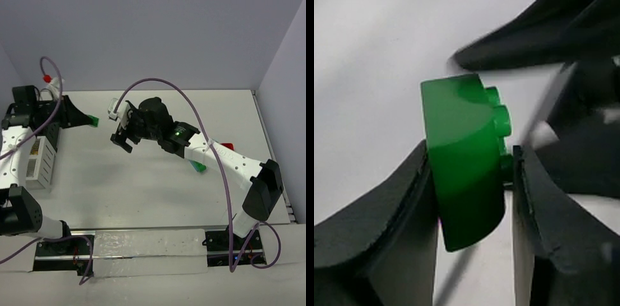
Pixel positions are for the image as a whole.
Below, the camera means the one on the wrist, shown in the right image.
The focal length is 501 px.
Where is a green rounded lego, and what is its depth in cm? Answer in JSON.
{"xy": [462, 129], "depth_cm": 12.5}
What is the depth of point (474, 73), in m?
0.157
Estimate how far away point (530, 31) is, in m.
0.164
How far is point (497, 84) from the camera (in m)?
0.584
